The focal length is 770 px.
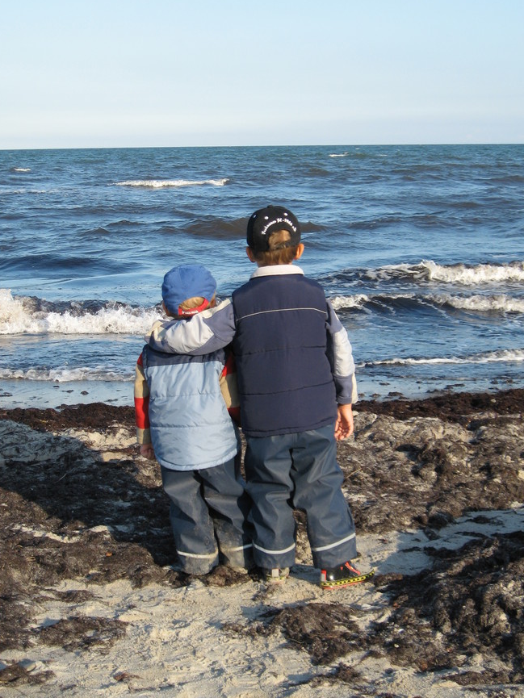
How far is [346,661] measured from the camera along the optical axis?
9.39 ft

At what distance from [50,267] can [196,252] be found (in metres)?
3.40

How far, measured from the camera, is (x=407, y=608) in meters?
3.23

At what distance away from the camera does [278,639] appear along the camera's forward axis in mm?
3046

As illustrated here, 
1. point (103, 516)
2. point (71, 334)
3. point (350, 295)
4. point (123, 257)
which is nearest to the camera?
point (103, 516)

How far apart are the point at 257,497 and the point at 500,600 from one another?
110 centimetres

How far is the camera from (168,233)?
20566 millimetres

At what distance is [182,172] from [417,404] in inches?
1541

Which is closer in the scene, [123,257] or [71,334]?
[71,334]

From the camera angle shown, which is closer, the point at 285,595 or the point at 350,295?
the point at 285,595

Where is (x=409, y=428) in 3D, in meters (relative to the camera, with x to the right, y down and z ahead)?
(1.04, 0.56, 5.42)

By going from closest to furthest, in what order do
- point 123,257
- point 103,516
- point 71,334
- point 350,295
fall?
point 103,516 < point 71,334 < point 350,295 < point 123,257

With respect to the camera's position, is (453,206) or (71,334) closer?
(71,334)

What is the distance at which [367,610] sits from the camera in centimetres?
328

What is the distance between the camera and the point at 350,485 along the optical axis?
4644mm

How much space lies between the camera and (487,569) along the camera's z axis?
3.42 meters

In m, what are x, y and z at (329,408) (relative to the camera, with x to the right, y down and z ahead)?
(0.30, 0.27, 3.48)

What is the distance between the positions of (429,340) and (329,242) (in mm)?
9358

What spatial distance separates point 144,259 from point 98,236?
12.2 ft

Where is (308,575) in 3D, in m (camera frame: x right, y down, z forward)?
(0.22, 1.08, 3.66)

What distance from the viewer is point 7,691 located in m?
2.67

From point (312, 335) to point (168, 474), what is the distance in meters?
0.93

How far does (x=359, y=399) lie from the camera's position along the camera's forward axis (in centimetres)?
703
